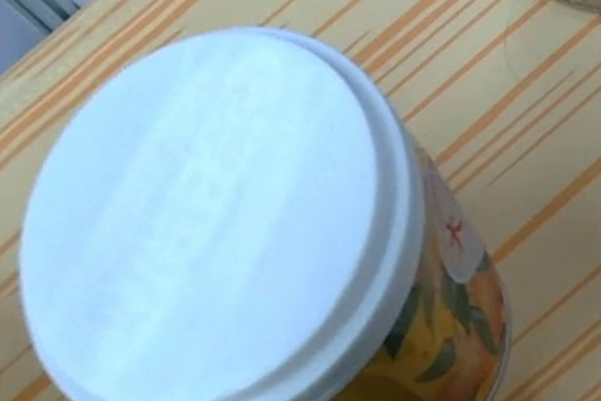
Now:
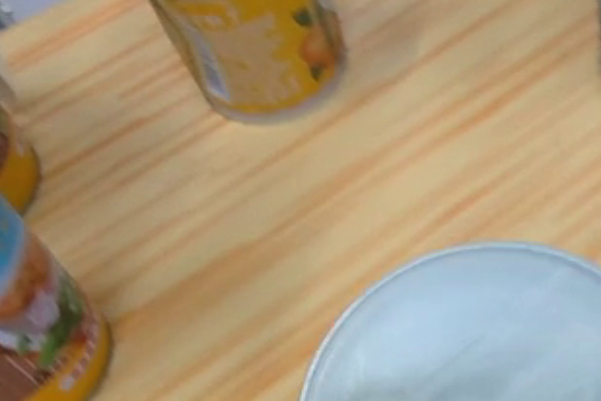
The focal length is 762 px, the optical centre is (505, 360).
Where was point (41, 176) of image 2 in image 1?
out of view
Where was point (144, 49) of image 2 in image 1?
hidden
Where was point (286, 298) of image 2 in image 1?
out of view
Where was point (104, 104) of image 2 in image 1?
hidden
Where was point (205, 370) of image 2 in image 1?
out of view
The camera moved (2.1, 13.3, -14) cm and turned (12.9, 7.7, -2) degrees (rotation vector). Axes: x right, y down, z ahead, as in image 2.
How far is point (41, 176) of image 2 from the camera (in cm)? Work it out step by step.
Same point in image 1: out of view, so can't triangulate
Depth ≈ 30.7 cm
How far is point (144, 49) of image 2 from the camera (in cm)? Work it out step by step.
Same point in image 1: hidden, so can't triangulate
Depth ≈ 33.3 cm
